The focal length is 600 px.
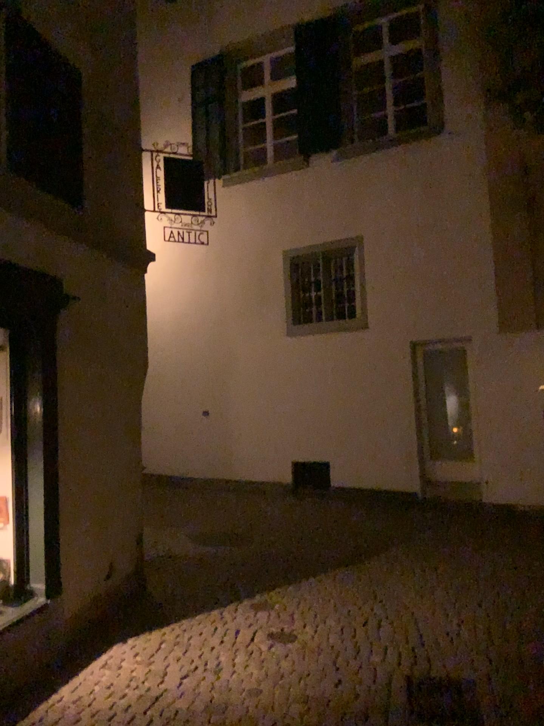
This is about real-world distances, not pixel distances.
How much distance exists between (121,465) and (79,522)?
76 cm

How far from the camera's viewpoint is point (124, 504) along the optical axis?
16.1 feet

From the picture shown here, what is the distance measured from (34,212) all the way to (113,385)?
1536 millimetres

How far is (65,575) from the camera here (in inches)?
154

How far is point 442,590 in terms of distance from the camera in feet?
15.7

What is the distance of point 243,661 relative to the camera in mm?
3725

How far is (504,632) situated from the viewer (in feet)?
13.4

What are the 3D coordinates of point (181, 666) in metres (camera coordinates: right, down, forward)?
(-0.55, 1.90, 3.67)

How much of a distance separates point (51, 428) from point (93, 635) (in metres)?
1.46

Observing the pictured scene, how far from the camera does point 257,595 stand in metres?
4.77

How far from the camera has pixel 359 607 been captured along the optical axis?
14.8ft

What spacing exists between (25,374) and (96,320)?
89 centimetres

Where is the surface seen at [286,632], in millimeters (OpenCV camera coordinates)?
(105, 1897, 4117)

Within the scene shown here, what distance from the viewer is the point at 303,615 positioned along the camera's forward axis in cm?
439

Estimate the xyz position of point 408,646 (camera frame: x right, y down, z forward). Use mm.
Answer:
(890, 1889, 3900)

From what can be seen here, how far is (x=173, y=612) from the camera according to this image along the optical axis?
4.52m
